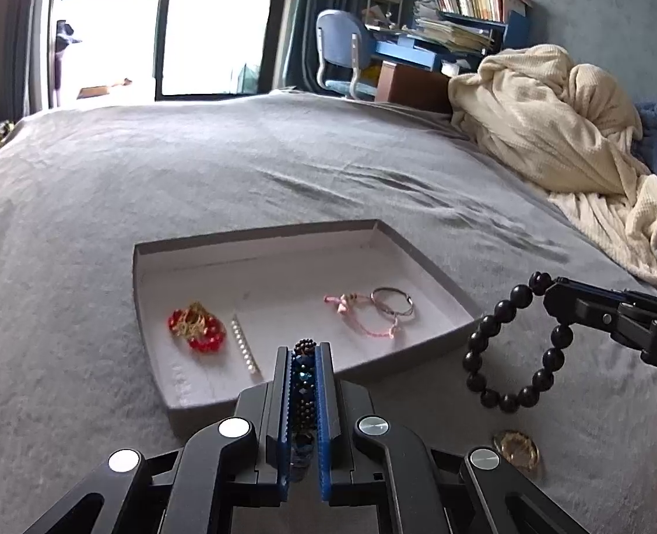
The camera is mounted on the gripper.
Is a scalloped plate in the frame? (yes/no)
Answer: No.
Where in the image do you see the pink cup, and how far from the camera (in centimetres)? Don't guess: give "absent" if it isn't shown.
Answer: absent
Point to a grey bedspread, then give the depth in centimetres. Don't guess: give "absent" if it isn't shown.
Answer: (x=131, y=164), 53.1 centimetres
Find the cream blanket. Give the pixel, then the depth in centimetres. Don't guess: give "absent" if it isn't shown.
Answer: (x=557, y=129), 85.1 centimetres
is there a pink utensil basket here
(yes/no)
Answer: No.
